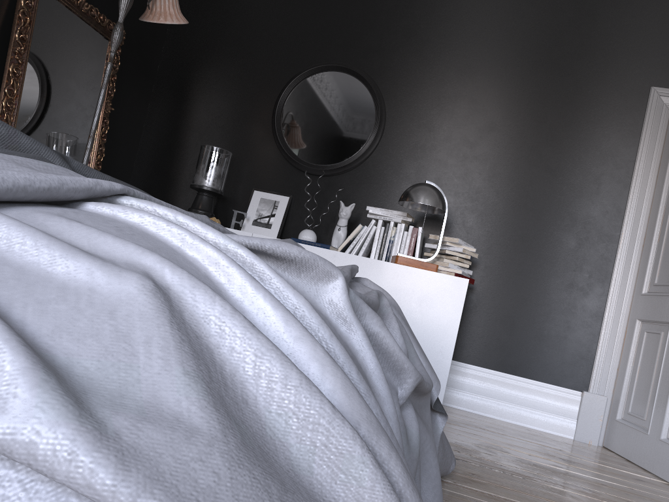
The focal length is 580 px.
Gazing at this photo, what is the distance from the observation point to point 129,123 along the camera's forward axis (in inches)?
188

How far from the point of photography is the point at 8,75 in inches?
135

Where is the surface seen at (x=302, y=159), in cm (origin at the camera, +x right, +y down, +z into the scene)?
(-26, -82, 459)

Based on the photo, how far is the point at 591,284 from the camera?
13.3 feet

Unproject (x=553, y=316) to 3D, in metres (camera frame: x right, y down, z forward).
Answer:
(1.55, 0.38, 4.10)

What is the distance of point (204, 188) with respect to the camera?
175 inches

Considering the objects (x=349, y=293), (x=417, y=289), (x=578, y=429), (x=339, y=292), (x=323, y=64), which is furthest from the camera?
(x=323, y=64)

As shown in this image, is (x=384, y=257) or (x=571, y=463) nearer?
(x=571, y=463)

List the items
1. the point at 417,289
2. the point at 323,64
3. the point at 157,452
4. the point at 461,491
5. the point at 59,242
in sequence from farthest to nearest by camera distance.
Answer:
1. the point at 323,64
2. the point at 417,289
3. the point at 461,491
4. the point at 59,242
5. the point at 157,452

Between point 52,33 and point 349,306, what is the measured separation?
3.43m

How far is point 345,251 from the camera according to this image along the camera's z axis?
4.21 m

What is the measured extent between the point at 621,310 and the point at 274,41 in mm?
3368

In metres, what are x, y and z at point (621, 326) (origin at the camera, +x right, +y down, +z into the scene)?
(1.98, 0.44, 3.99)

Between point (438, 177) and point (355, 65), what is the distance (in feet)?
3.74

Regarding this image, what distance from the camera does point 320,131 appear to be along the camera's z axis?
180 inches

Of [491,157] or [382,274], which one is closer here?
[382,274]

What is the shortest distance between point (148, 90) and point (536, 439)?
4.05 m

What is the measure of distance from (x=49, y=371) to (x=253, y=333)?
0.23 metres

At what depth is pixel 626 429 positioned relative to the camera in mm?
3721

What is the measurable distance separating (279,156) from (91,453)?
4.36 m

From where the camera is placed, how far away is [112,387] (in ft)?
1.69

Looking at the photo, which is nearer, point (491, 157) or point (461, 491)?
point (461, 491)

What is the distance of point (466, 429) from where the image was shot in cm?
343
